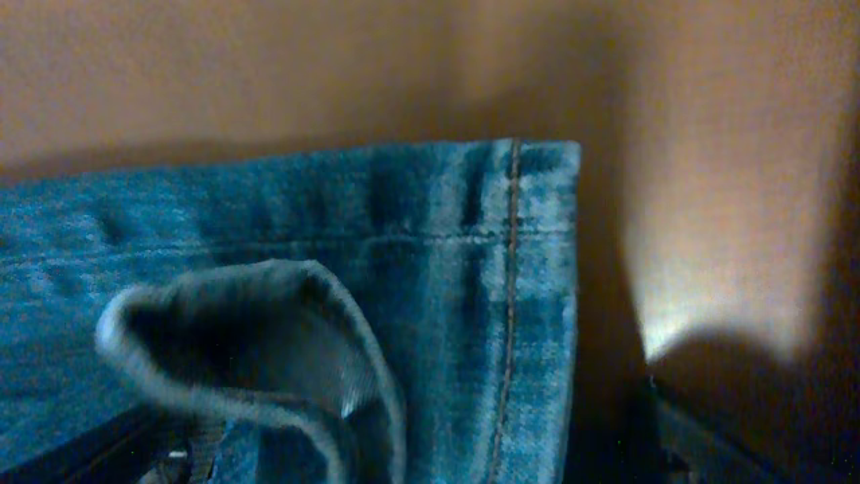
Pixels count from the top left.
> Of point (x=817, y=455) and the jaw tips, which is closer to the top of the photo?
The jaw tips are closer to the top edge than point (x=817, y=455).
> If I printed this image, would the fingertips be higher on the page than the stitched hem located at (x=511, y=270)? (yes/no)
No.
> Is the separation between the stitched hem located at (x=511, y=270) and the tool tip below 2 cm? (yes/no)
no
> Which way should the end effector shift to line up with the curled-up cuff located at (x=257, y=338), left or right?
To center on the curled-up cuff located at (x=257, y=338), the arm must translate left.
